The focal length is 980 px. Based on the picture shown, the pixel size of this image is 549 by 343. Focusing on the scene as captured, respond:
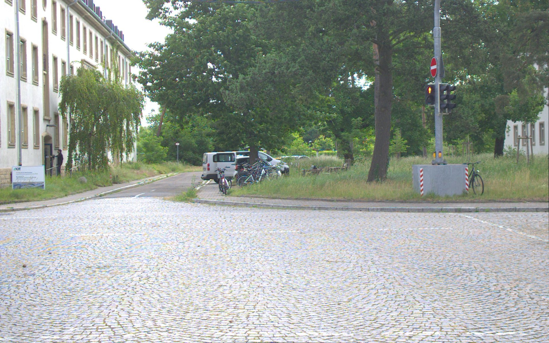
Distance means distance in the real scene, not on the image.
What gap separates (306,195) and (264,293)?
21070 mm

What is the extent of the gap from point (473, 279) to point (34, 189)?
28.0m

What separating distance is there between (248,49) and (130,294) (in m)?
37.2

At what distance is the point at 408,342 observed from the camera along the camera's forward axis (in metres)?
8.05

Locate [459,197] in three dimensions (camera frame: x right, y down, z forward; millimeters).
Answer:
(5467, 851, 28602)

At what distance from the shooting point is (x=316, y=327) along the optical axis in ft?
28.5

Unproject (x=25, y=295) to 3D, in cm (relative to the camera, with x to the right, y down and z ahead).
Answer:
(-281, 144, 1114)

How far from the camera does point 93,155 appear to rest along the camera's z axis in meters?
58.5

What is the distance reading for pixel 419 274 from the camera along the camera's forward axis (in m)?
12.4

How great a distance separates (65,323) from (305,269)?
4.71 meters

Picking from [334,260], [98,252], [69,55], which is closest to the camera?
[334,260]

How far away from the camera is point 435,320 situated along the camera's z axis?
907 centimetres

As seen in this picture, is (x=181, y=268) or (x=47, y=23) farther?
(x=47, y=23)

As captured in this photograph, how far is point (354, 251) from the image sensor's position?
610 inches

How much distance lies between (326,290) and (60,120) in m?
48.8

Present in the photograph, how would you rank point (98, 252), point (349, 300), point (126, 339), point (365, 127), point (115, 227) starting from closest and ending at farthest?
point (126, 339)
point (349, 300)
point (98, 252)
point (115, 227)
point (365, 127)

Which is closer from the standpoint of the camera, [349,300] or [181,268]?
[349,300]

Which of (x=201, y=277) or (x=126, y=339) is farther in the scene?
(x=201, y=277)

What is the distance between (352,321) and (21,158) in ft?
135

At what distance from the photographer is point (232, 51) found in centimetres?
4658

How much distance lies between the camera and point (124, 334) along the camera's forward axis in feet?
27.6

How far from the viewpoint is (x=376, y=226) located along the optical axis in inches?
804

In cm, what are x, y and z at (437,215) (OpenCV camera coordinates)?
(400, 115, 2384)
